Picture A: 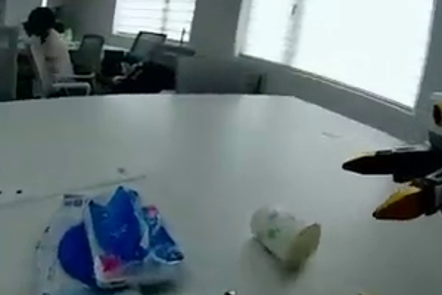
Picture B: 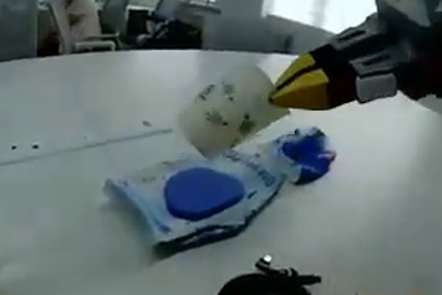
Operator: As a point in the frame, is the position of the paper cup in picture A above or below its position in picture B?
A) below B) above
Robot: A
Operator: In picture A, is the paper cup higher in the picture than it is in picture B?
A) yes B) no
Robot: B
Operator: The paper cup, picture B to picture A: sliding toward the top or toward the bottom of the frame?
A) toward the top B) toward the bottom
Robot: B
